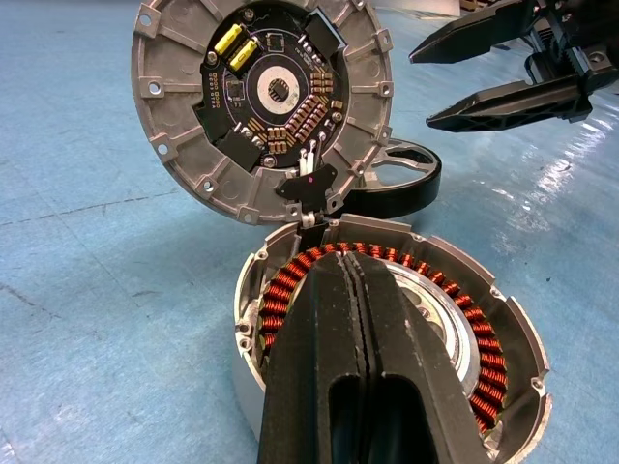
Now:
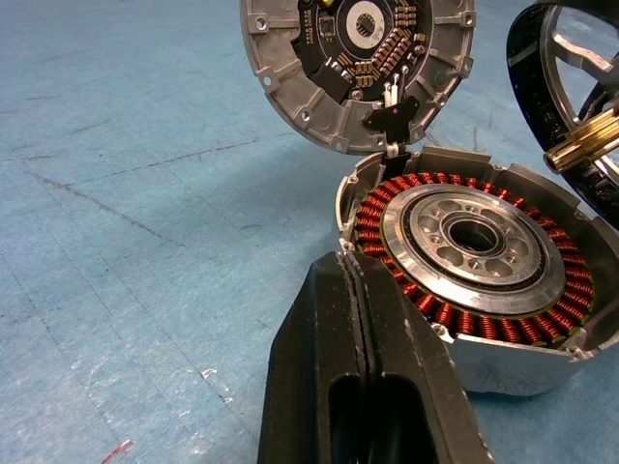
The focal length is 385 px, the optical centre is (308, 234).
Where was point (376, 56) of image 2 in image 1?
[291, 122]
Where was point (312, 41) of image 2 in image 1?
[219, 105]
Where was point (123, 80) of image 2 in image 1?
[36, 116]
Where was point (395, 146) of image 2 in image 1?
[311, 216]
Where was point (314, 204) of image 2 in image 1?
[224, 269]
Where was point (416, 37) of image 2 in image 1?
[333, 104]
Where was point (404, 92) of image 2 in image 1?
[321, 159]
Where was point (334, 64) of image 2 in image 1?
[243, 129]
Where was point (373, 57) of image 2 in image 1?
[288, 123]
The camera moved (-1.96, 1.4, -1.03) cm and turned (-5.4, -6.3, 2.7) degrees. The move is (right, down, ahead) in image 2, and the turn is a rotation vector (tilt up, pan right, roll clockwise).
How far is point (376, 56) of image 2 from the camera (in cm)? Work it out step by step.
Same point in image 1: (291, 122)
Lens distortion: small
Corrected for the turn = (291, 122) rotated by (5.4, 6.3, -2.7) degrees = (327, 81)
Parallax in x = 327 - 376 = -49 px
Pixels from centre = 327 - 308 = 19 px
Depth = (focal length × move right - pixels from centre × move ahead) / parallax = (385 × (-1.96) - 19 × (-1.03)) / (-49) = (-754.6 - (-19.57)) / (-49) = -735.03 / (-49) = 15.0 cm
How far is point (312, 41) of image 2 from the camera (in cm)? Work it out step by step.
Same point in image 1: (219, 105)
Lens distortion: small
Corrected for the turn = (219, 105) rotated by (5.4, 6.3, -2.7) degrees = (253, 70)
Parallax in x = 253 - 312 = -59 px
Pixels from centre = 253 - 308 = -55 px
Depth = (focal length × move right - pixels from centre × move ahead) / parallax = (385 × (-1.96) - (-55) × (-1.03)) / (-59) = (-754.6 - 56.65) / (-59) = -811.25 / (-59) = 13.8 cm
